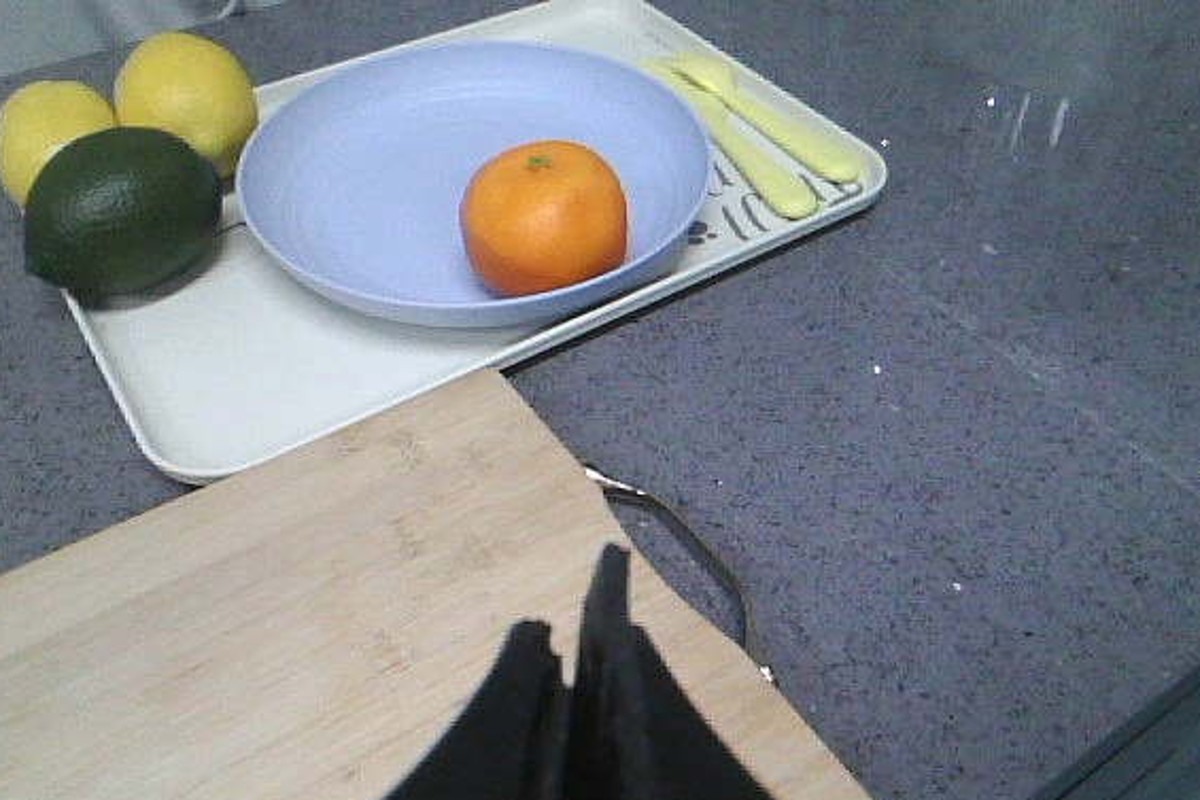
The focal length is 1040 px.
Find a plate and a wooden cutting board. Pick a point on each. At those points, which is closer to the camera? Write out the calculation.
Plate: at (353, 179), depth ≈ 54.2 cm
Wooden cutting board: at (153, 711), depth ≈ 32.4 cm
Depths: 32.4 < 54.2
Closer to the camera: wooden cutting board
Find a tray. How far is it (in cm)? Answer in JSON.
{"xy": [230, 370], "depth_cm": 44.5}
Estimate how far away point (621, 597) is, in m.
0.125
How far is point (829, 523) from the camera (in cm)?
39.0
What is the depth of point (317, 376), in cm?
44.1
